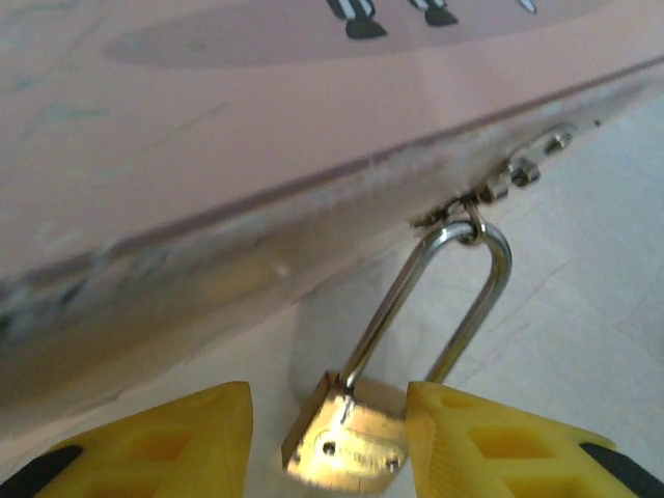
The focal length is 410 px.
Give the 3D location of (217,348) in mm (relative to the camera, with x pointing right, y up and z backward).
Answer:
(-29, -26, -109)

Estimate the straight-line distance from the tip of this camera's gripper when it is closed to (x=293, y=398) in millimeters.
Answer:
22

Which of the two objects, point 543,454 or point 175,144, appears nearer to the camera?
point 175,144

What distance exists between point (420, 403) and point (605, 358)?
12.0cm

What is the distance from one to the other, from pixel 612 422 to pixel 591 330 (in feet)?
0.113

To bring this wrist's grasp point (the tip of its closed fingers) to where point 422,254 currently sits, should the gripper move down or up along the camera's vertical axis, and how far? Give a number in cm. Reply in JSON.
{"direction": "up", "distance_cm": 3.4}

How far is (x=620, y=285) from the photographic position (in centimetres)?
18.0

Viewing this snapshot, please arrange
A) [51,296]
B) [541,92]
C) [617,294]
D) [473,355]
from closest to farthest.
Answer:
[51,296]
[541,92]
[473,355]
[617,294]

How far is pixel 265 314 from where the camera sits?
0.380 ft

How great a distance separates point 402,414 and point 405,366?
0.033 m

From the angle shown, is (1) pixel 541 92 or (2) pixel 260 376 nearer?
(1) pixel 541 92

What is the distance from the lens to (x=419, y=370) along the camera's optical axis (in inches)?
5.06

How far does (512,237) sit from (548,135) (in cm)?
11.1

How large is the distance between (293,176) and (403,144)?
0.046 feet

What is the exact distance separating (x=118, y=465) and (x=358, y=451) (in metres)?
0.054

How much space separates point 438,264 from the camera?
14.8 centimetres

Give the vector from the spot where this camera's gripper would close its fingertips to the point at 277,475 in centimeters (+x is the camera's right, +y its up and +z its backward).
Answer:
(-1.3, -2.2, -1.0)

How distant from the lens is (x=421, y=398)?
0.265ft

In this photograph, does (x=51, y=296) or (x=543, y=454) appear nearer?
(x=51, y=296)

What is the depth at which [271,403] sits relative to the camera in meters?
0.109

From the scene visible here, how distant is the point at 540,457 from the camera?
63 millimetres

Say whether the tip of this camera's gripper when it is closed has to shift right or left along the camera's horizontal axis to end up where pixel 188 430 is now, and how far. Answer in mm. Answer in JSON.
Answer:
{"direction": "left", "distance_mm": 24}

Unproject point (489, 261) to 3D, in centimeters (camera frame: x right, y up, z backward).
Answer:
(6.3, -0.5, -15.8)

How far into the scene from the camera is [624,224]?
7.86 inches

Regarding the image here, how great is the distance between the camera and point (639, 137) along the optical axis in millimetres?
240

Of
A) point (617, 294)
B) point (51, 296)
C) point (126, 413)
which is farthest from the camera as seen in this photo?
point (617, 294)

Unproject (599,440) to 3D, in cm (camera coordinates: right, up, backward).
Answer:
(4.4, -3.1, -6.5)
